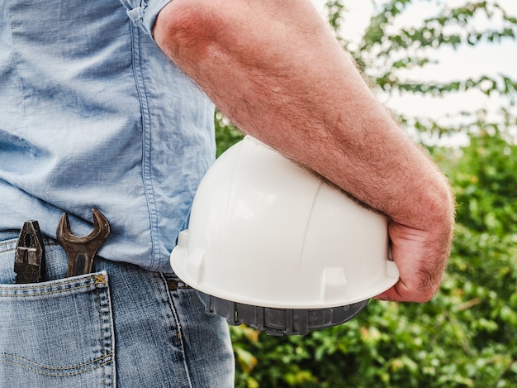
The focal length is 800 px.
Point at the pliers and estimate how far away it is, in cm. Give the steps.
Position in the image: (30, 255)
Edges: (27, 283), (31, 221)
Size in pixels = √((31 − 27)² + (283 − 221)²) = 62 px
Physical size ≈ 7.4 cm
Distance from the camera = focal length × physical size ÷ size in pixels = 800 × 7.4 ÷ 62 = 95.5 cm
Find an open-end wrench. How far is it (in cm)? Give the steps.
Position in the image: (83, 244)
Edges: (68, 276), (97, 209)
Size in pixels = √((97 − 68)² + (276 − 209)²) = 73 px
Physical size ≈ 8.8 cm
Distance from the camera = focal length × physical size ÷ size in pixels = 800 × 8.8 ÷ 73 = 96.4 cm
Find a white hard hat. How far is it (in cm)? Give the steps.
Position in the image: (280, 244)
Edges: (192, 211), (392, 284)
Size in pixels = √((392 − 192)² + (284 − 211)²) = 213 px
Physical size ≈ 24.8 cm
Distance from the camera = focal length × physical size ÷ size in pixels = 800 × 24.8 ÷ 213 = 93.1 cm
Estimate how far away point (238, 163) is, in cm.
96.2
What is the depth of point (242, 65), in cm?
82.8
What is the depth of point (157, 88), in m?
0.98
